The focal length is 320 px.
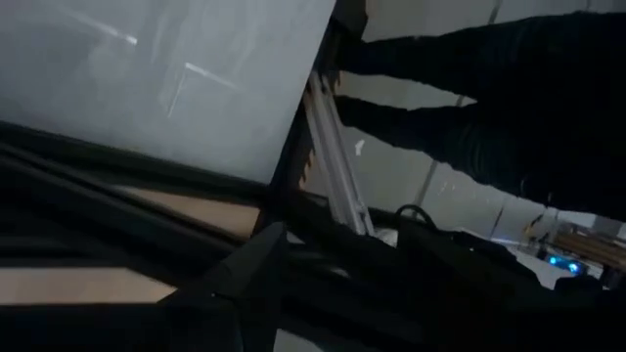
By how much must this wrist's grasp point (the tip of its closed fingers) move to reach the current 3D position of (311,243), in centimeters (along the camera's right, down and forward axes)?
(-1.3, 2.5, 10.7)

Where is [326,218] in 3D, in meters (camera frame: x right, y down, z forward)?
(0.008, 0.028, 0.226)

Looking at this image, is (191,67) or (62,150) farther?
(191,67)

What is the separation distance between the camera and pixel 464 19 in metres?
1.80

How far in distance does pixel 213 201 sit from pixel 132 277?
0.08 metres

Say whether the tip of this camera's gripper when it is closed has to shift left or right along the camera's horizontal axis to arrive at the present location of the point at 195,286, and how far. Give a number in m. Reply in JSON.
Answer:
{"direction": "left", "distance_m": 0.033}

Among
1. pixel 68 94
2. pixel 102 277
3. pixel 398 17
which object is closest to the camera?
pixel 68 94

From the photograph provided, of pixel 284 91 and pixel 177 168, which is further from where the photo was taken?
pixel 284 91

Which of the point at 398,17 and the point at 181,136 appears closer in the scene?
the point at 181,136

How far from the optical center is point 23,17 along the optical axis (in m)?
0.16

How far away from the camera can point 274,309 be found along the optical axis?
3.48 inches

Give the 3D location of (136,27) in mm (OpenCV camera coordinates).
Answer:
(-108, -91, 189)

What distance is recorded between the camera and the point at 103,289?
0.22 metres

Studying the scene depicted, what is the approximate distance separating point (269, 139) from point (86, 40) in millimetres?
138

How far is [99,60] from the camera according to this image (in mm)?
183

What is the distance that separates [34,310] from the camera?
3.5 cm

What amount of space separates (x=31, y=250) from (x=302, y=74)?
0.727ft

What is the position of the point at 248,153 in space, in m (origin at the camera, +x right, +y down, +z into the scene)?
(-0.055, -0.022, 0.264)

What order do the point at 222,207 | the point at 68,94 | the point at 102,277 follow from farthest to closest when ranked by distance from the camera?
the point at 222,207 > the point at 102,277 > the point at 68,94

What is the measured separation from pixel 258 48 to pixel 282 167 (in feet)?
0.33

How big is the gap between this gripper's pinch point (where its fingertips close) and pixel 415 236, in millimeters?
27

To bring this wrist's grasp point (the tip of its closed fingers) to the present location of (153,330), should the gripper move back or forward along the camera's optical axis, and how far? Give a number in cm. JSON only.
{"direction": "back", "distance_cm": 7.4}

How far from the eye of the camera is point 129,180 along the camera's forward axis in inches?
8.06

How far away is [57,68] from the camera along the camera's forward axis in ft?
0.57

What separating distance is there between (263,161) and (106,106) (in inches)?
4.77

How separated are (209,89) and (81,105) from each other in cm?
7.8

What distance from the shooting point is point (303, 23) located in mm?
257
